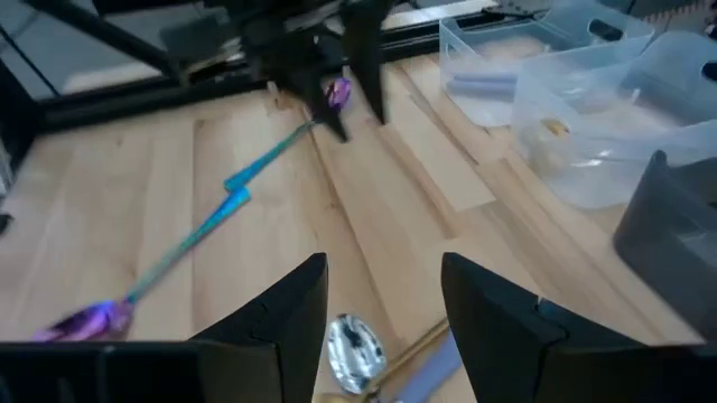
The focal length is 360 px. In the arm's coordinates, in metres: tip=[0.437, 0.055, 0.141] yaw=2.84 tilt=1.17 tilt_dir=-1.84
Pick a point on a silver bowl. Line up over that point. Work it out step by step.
Silver bowl: pixel (357, 343)
Spot straight below the gripper: below the image
Error right in the image: about -0.022 m
Error up in the image: about 0.043 m
Image right, in the arm's axes = (cos(yaw), sin(yaw)) = (cos(2.84), sin(2.84)) = (-0.955, 0.297)
Image up, in the arm's axes = (-sin(yaw), cos(yaw)) = (-0.297, -0.955)
Move = error right * image right + error up * image up = -0.022 * (-0.955, 0.297) + 0.043 * (-0.297, -0.955) = (0.008, -0.048) m
Target = tip + move = (0.437, 0.055) + (0.008, -0.048) = (0.445, 0.007) m
Distance to move = sqrt(0.008^2 + (-0.048)^2) = 0.049 m
Lined up to begin with (within 0.02 m)? 0.049 >= 0.02, so no
